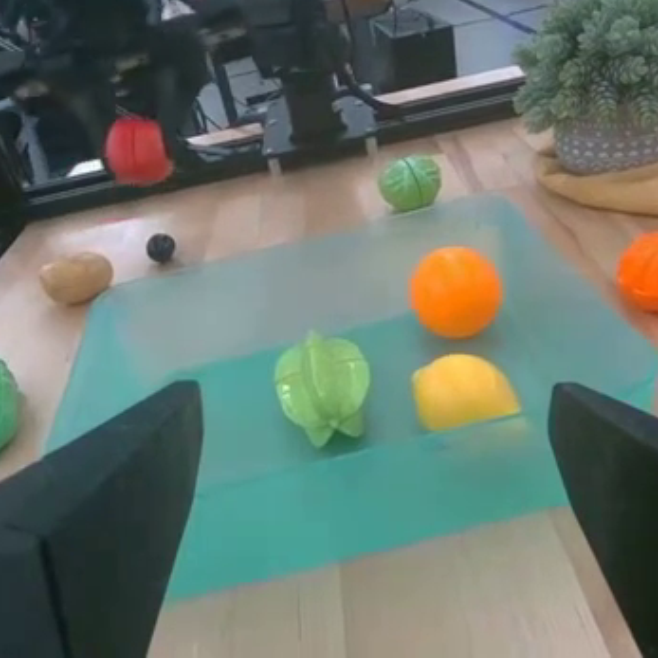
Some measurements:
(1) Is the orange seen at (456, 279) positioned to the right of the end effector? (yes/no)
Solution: yes
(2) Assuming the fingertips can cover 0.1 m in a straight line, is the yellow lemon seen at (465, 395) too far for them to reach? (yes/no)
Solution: yes
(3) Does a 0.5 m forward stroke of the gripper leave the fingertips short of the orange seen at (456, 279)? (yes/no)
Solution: no
